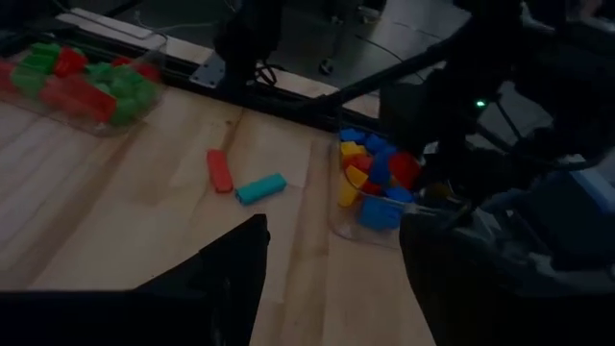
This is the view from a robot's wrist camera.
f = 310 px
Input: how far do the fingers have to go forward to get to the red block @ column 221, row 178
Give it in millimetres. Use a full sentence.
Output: The forward offset of the red block @ column 221, row 178 from the gripper's fingertips along the gripper's axis is 324 mm.
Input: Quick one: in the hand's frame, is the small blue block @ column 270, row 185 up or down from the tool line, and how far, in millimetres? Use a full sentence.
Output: The TCP, moving up or down in the tool frame to center on the small blue block @ column 270, row 185, needs to go 114 mm down.
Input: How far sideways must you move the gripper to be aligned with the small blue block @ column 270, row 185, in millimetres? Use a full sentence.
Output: The horizontal offset in the image from the tool tip to the small blue block @ column 270, row 185 is 69 mm left.
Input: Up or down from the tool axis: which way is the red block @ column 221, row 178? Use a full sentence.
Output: For pointing at the red block @ column 221, row 178, the required vertical shift in the gripper frame is down.
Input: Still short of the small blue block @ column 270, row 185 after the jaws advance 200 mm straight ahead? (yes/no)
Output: Yes
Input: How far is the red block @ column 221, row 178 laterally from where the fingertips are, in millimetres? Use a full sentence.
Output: The horizontal offset in the image from the tool tip to the red block @ column 221, row 178 is 139 mm left.
